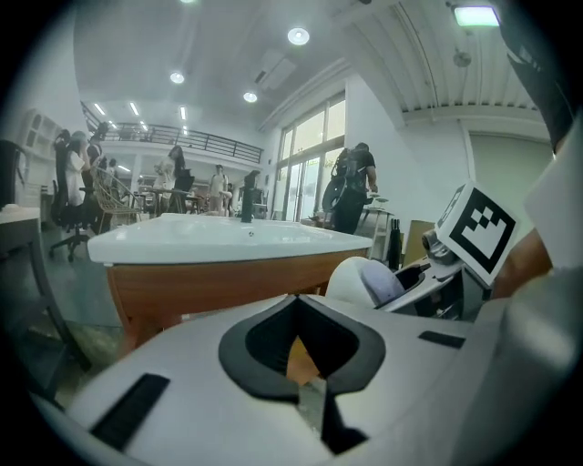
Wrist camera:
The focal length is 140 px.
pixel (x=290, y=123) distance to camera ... 495 cm
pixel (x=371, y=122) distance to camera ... 217 cm
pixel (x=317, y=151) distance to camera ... 376 cm
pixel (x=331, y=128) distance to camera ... 339 cm
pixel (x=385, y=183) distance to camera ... 210 cm
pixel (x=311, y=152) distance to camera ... 395 cm
